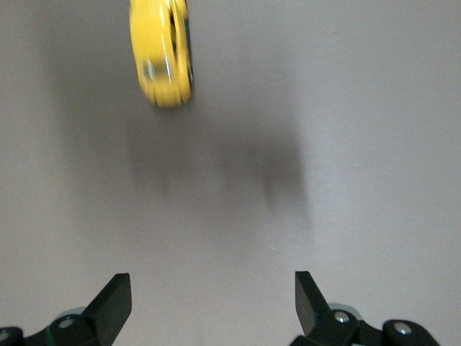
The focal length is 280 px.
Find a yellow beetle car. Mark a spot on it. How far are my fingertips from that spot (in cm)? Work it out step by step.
Where the fingertips would meet: at (213, 275), depth: about 16.4 cm
Yellow beetle car: at (159, 23), depth: about 22.5 cm
Ahead = object depth - fingertip depth = 22.5 - 16.4 = 6.1 cm
Right of the fingertips: about -4.8 cm
Down from the fingertips: about -18.2 cm
Distance = sqrt(ahead^2 + right^2 + down^2) = sqrt(6.1^2 + (-4.8)^2 + (-18.2)^2) = 19.8 cm
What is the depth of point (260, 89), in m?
0.25
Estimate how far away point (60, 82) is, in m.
0.28
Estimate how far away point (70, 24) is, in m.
0.27
